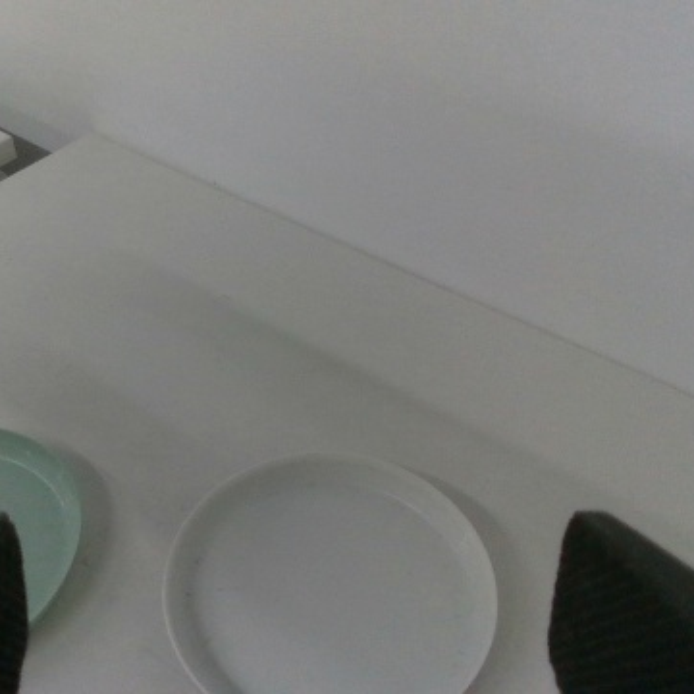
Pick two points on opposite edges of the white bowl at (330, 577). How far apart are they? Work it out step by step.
Actual span ~ 19.2 cm
Edges: (166, 574), (494, 574)
Apparent span = 494 - 166 = 328 px
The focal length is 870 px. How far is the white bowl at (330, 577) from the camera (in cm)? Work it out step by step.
Distance from the camera = focal length * actual span / apparent span = 870 * 19.2 / 328 = 50.9 cm
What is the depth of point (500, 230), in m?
0.641
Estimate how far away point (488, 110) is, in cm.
58.9
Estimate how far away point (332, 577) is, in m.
0.526
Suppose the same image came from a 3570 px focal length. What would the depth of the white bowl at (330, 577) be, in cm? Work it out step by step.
Distance from the camera = focal length * actual span / apparent span = 3570 * 19.2 / 328 = 209.0 cm
